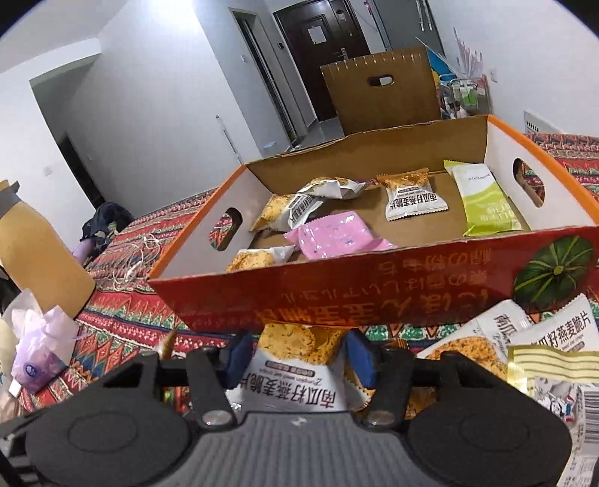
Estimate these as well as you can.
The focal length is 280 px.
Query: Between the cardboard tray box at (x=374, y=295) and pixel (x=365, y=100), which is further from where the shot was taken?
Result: Pixel (x=365, y=100)
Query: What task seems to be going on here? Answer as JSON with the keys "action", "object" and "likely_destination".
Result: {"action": "picking up", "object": "packaged snack", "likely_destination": "open cardboard box"}
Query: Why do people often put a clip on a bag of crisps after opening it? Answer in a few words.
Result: To keep them from going stale
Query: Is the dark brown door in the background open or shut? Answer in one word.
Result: Shut
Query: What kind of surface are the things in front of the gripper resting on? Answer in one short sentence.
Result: They are on a red patterned cloth or rug.
